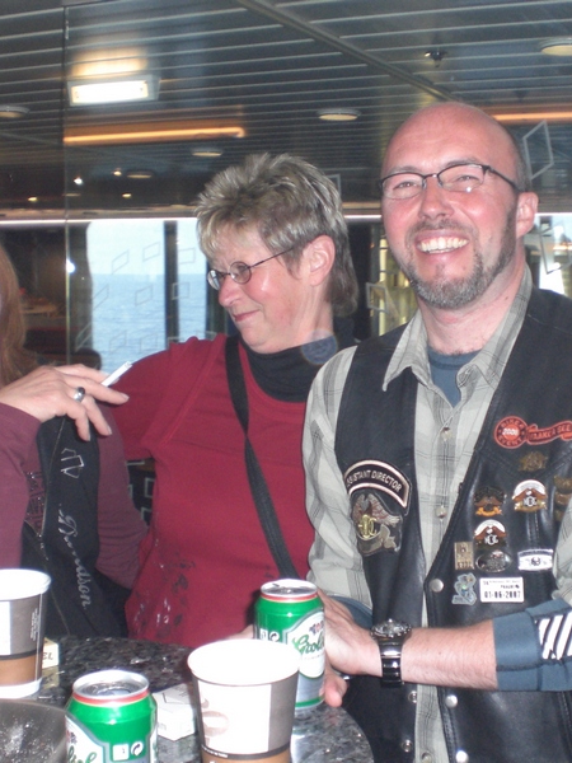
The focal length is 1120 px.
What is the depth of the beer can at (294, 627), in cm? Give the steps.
Opposite edges: (293, 578), (296, 708)
Actual span ~ 12.5 cm
Apparent span = sqrt((296 - 293)**2 + (708 - 578)**2) = 130 px
Distance = focal length * actual span / apparent span = 1120 * 12.5 / 130 = 107.7 cm
